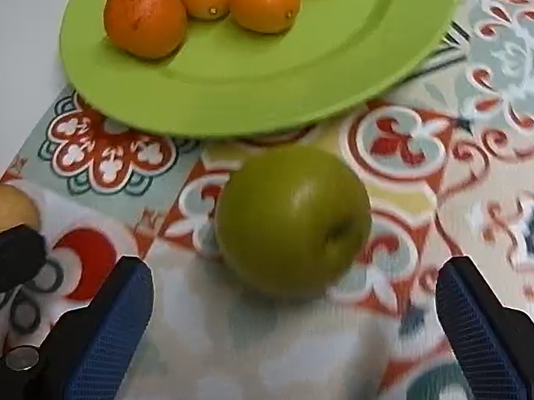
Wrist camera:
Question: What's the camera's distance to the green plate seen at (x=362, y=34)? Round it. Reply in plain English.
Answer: It's about 9 inches away.

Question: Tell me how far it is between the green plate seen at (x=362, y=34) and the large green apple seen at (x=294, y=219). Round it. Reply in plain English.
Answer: About 5 inches.

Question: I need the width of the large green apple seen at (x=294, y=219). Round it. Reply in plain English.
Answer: The large green apple seen at (x=294, y=219): about 2 inches.

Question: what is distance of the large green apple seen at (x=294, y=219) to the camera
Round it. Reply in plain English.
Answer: About 5 inches.

